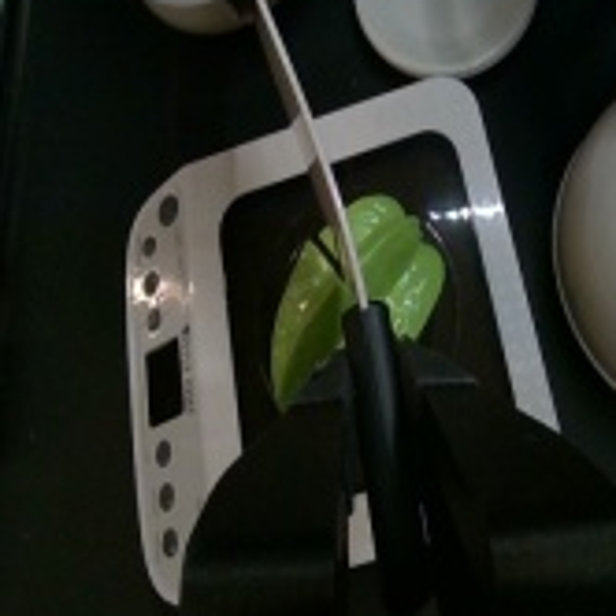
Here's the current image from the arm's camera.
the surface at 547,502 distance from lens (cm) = 7
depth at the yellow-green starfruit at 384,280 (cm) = 23
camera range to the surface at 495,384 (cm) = 24
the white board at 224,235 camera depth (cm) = 29
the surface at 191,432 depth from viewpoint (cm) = 26
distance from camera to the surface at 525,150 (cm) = 29
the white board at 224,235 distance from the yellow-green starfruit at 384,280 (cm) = 9
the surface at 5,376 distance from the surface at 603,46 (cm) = 35
